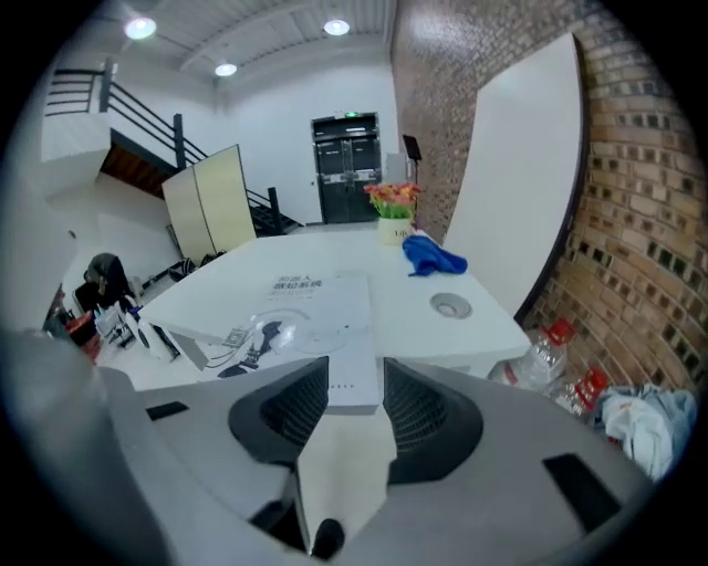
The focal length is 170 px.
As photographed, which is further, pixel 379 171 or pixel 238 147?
pixel 379 171

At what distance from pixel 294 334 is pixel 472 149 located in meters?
1.51

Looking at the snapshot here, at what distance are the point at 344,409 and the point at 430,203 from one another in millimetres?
2726

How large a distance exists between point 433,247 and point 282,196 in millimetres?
5640

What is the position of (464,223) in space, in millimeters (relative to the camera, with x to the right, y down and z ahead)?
(758, -379, 999)

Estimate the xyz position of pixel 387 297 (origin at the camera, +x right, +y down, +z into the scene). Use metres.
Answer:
(0.055, 0.031, 0.266)

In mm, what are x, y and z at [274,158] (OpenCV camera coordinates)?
(-2411, -3672, 4170)

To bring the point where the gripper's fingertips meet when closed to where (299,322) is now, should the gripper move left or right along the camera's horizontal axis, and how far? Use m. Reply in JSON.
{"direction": "left", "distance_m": 0.068}

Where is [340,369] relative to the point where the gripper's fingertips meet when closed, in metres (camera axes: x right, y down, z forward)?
(-0.007, 0.040, 0.051)

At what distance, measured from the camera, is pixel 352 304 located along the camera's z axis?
0.25m

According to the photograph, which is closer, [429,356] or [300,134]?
[429,356]

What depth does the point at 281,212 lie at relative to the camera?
5.01 meters

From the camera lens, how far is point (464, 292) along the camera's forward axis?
0.858ft

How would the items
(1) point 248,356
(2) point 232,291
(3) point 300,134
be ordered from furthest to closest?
(3) point 300,134 → (2) point 232,291 → (1) point 248,356

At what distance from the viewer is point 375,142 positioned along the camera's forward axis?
3.96 m

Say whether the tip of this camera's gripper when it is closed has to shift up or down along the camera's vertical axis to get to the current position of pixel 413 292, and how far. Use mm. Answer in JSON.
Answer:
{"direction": "up", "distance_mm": 30}

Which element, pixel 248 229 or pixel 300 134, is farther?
pixel 300 134

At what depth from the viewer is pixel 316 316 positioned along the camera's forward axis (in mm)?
229

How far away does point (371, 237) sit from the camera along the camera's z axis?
0.59 meters

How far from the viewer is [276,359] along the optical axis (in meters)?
0.17

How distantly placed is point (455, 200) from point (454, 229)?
0.73 meters

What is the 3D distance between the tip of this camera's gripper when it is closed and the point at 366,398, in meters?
0.06

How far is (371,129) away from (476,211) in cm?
480.0

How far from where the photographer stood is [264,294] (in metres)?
0.29

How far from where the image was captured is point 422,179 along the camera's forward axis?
8.219 feet

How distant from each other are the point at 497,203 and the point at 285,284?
41.45 inches

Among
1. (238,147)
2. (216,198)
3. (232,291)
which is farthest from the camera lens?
(216,198)
